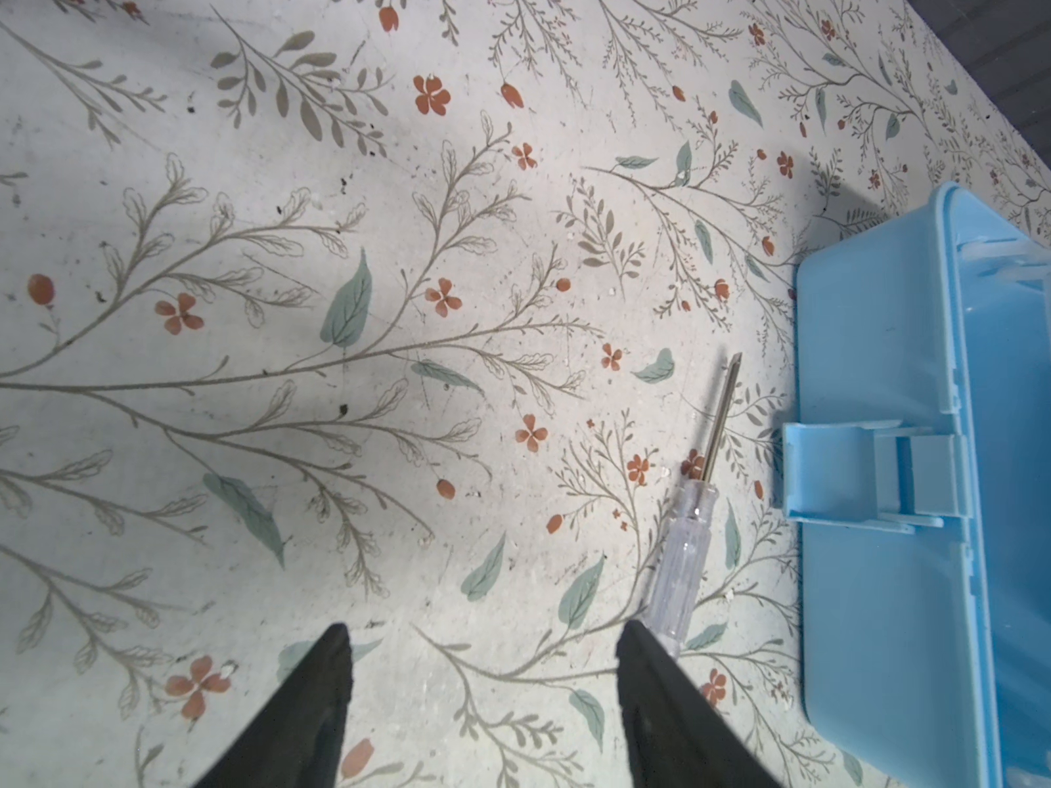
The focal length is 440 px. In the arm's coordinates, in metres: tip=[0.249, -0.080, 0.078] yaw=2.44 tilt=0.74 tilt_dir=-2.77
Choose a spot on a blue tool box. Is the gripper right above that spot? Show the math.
Blue tool box: pixel (875, 615)
Going straight down, the gripper lands at: (401, 582)
Offset right in the image ≈ 0.213 m
Offset up in the image ≈ -0.026 m
Image right, in the arm's axes = (cos(yaw), sin(yaw)) = (cos(2.44), sin(2.44)) = (-0.764, 0.645)
Image up, in the arm's axes = (-sin(yaw), cos(yaw)) = (-0.645, -0.764)
Move = offset right × image right + offset up × image up = 0.213 × (-0.764, 0.645) + (-0.026) × (-0.645, -0.764) = (-0.146, 0.157) m
Target = tip + move = (0.249, -0.080) + (-0.146, 0.157) = (0.103, 0.077) m
Distance to move = √((-0.146)² + 0.157²) = 0.214 m
Lined up (within 0.02 m)? 0.214 ≥ 0.02, so no
